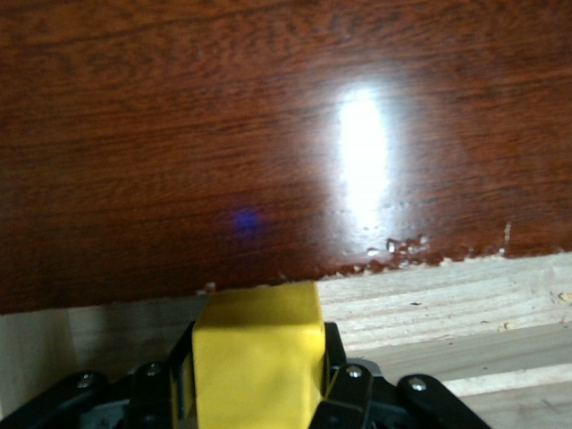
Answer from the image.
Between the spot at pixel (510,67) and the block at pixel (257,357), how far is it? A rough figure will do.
Roughly 130 mm.

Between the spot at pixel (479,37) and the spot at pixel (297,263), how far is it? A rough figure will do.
Roughly 89 mm.

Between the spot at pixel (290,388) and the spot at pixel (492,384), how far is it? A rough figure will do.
Roughly 105 mm.

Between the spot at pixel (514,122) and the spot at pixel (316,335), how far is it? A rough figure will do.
Roughly 98 mm.

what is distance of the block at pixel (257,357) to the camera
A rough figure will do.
Roughly 130 mm.

